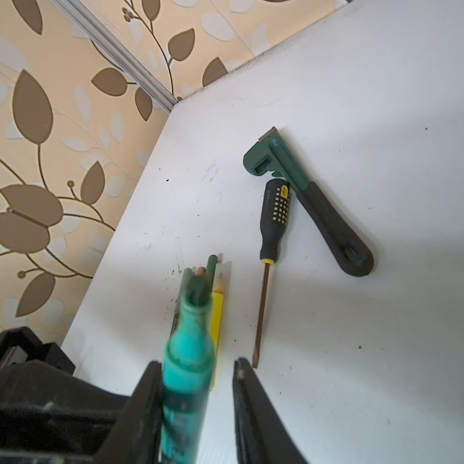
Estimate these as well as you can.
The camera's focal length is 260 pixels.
1. which way to slide the black-handled screwdriver at (274, 217) so it lines up with the gripper, left or right in the photo?
Left
2. If the goal is alignment with the dark green wrench at (279, 161), is the correct sideways move for the gripper right or left?
Right
